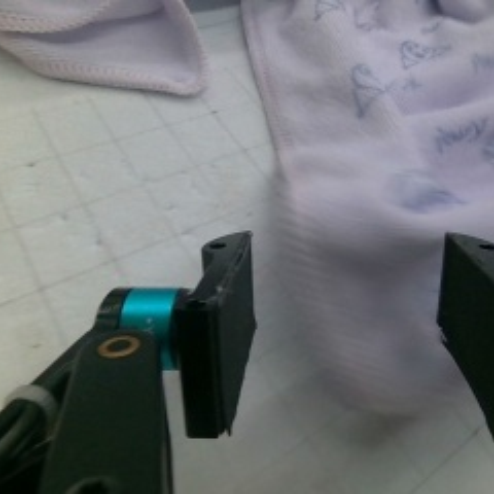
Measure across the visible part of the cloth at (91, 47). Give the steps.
Physical size ≈ 7.4 cm
Opposite edges: (1, 47), (200, 47)
Apparent size = 200 - 1 = 199 px
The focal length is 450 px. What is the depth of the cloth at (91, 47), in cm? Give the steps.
Distance = focal length * physical size / apparent size = 450 * 7.4 / 199 = 16.7 cm
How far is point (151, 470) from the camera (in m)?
0.048
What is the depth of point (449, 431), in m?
0.120
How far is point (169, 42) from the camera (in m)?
0.189
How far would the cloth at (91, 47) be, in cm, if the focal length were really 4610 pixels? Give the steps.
Distance = focal length * physical size / apparent size = 4610 * 7.4 / 199 = 171.4 cm
